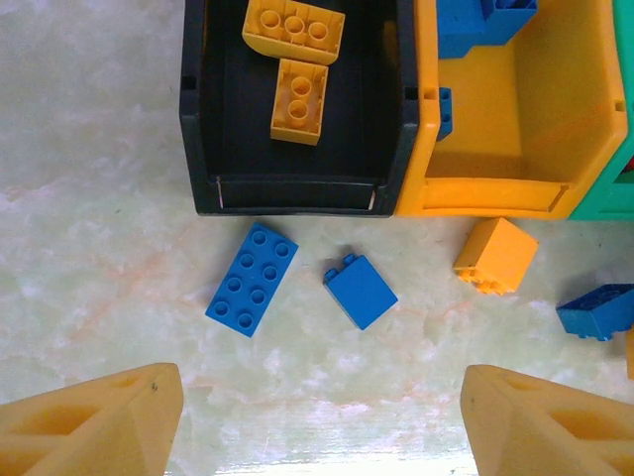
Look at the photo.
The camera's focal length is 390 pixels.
quick one: does the black bin at x=198, y=119 move right or left to get to the short blue brick at x=360, y=291?
right
which way does the short blue brick at x=360, y=291 move in the image to get to the black bin at x=198, y=119, up or down?
up
With the short blue brick at x=360, y=291 as the reference, is the long blue brick at x=251, y=279 to its left or right in the image?
left
If the robot picked up the black bin at x=198, y=119 and carried it over to the long blue brick at x=251, y=279, would it move up or down in the image?
down
